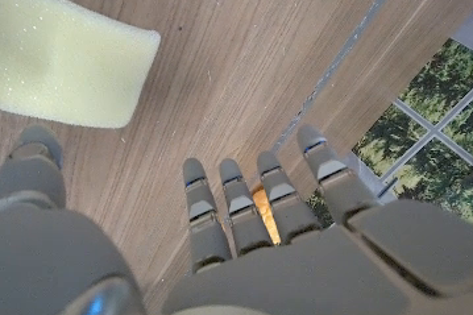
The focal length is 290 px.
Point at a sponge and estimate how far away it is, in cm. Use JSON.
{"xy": [59, 65], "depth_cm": 19.2}
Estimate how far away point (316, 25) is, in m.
0.300
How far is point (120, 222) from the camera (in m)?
0.355
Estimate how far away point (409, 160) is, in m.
0.525
